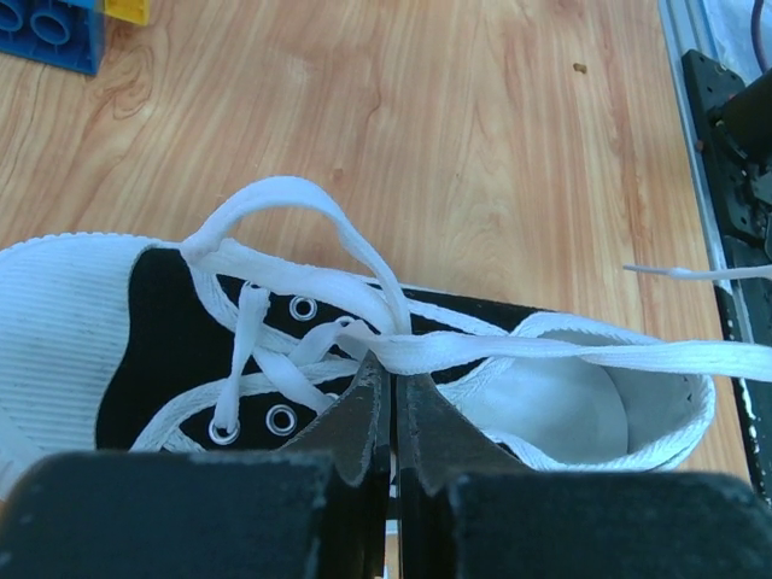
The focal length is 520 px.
Taking x to grow rightward, would the offset dx = x_object - x_centre for the blue brick located at (47, 30) be negative or positive? Answer: negative
To bring the shoe located at (126, 343) and the gripper together by moving only the gripper, which way should it go in the camera view: left or right? Answer: left
If the image gets a direction arrow showing which way the shoe located at (126, 343) must move to reach the gripper, does it point left or right? Answer: right
If you swept your eyes down from the top edge of the picture, which of the shoe located at (126, 343) or the blue brick located at (47, 30) would you come to first? Answer: the blue brick
